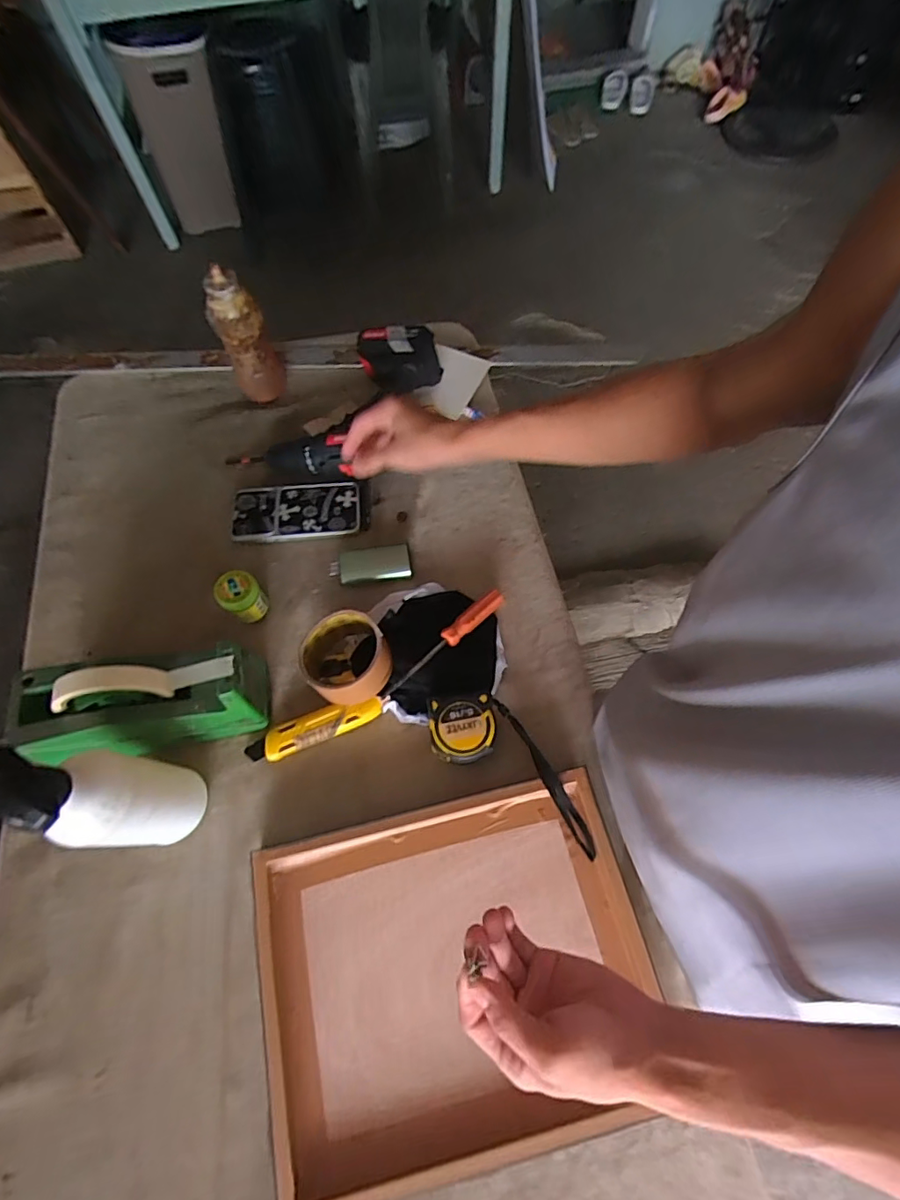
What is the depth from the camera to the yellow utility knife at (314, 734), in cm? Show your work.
Edge pixels: (247, 756), (381, 701)
Physical size across the view ~ 15.0 cm
Size in the image = sqrt((381 - 247)**2 + (756 - 701)**2) = 145 px
Focal length ~ 520 px
Distance from the camera = focal length * physical size / size in the image = 520 * 15.0 / 145 = 53.8 cm
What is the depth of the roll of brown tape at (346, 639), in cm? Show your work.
Edge pixels: (346, 609), (346, 706)
Physical size across the view ~ 10.1 cm
Size in the image = 706 - 609 = 97 px
Distance from the camera = focal length * physical size / size in the image = 520 * 10.1 / 97 = 54.1 cm
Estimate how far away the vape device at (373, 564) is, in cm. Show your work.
Edge pixels: (336, 570), (411, 561)
Physical size across the view ~ 9.0 cm
Size in the image = sqrt((411 - 336)**2 + (570 - 561)**2) = 76 px
Distance from the camera = focal length * physical size / size in the image = 520 * 9.0 / 76 = 61.6 cm
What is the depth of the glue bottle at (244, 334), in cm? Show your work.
Edge pixels: (210, 266), (275, 401)
Physical size across the view ~ 19.4 cm
Size in the image = sqrt((275 - 210)**2 + (401 - 266)**2) = 150 px
Distance from the camera = focal length * physical size / size in the image = 520 * 19.4 / 150 = 67.3 cm
